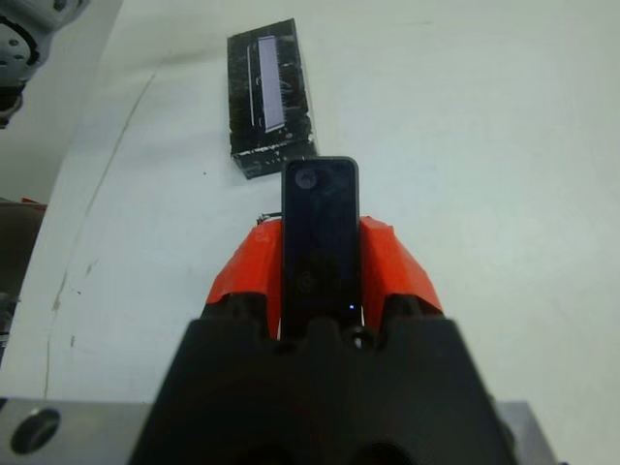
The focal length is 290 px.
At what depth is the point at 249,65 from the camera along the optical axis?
0.668ft

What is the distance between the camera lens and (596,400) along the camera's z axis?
12.8 centimetres

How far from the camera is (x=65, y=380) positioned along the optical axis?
0.603ft

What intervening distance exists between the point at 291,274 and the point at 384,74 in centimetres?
18.3

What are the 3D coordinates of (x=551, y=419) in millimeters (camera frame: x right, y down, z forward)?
(106, 77, 129)

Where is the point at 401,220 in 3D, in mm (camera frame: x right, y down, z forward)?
(50, -18, 174)

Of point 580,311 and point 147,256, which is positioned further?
point 147,256

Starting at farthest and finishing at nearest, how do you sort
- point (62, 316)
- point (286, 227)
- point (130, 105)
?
point (130, 105) → point (62, 316) → point (286, 227)

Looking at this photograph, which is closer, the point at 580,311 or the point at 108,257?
the point at 580,311

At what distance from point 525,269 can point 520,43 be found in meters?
0.17

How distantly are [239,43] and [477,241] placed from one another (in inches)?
8.47

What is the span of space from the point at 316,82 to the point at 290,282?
0.18 meters

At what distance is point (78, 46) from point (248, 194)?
92.5 cm

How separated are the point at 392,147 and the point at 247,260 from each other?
0.14m

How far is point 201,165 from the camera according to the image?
219 mm

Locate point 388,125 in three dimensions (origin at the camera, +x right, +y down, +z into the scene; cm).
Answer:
(4.8, -8.6, 19.7)

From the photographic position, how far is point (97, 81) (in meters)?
0.28

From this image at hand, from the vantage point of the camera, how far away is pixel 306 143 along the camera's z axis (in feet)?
0.59

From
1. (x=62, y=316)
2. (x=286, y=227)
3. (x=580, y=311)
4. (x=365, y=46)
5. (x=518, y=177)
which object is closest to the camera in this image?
(x=286, y=227)

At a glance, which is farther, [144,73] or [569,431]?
[144,73]

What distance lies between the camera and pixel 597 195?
156 millimetres

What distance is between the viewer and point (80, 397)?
0.18 metres

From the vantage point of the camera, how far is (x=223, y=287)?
80 mm
